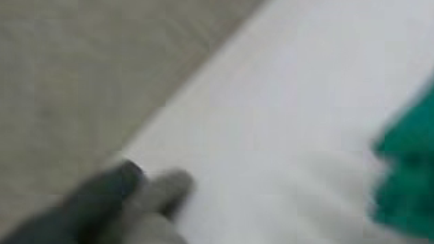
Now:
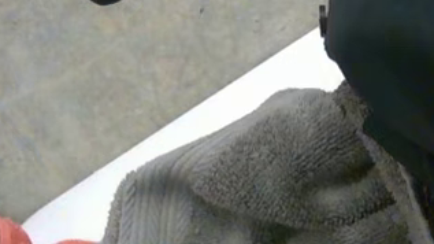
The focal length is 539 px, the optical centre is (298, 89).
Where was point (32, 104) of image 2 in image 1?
out of view
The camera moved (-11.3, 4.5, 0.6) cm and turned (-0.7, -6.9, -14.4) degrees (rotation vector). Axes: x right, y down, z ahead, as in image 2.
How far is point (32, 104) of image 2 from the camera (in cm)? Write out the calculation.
Match in image 1: out of view, so can't triangulate
Depth: about 64.8 cm
